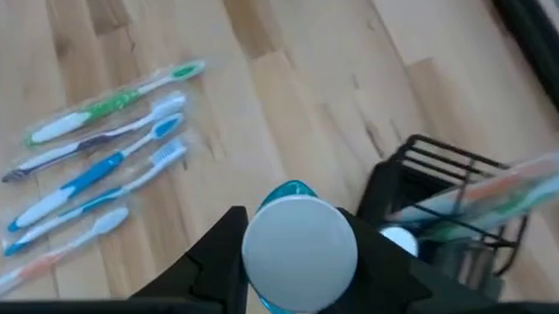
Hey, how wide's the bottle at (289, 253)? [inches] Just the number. 0.9
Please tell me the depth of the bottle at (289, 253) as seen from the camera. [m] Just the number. 0.075
